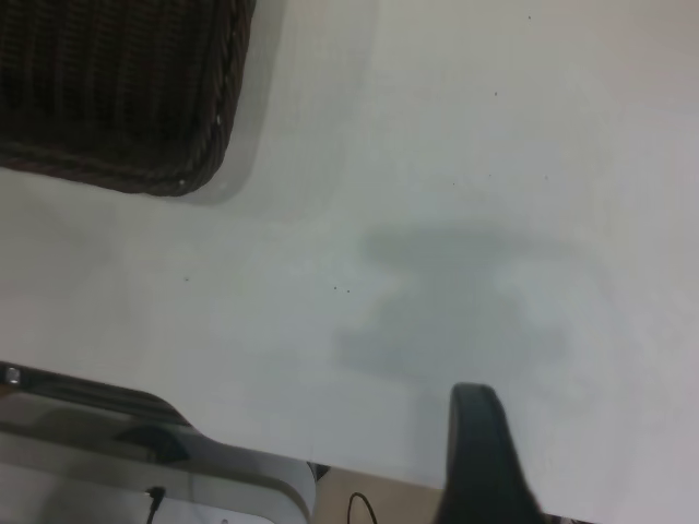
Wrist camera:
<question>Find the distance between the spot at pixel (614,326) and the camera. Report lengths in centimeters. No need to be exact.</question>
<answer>48 cm</answer>
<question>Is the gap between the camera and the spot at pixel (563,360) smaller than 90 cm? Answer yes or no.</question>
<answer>Yes</answer>
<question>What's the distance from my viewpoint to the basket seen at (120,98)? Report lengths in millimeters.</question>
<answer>471 mm</answer>
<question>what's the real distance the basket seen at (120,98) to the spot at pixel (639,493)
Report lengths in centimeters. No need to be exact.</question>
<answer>47 cm</answer>
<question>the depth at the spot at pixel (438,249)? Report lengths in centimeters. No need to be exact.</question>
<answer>48 cm</answer>
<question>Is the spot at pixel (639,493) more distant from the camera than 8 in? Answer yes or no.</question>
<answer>Yes</answer>
